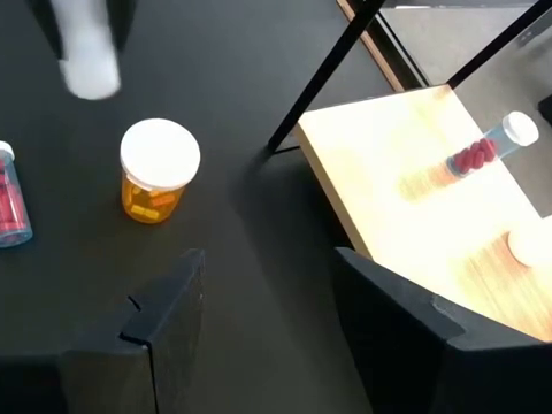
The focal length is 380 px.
Along the tool axis, the orange bottle at (x=155, y=173) sits beyond the tool tip by 4.1 inches.
Aiming the tool tip at the orange bottle at (x=155, y=173) without moving forward requires 2.3 inches left and 0.0 inches up.
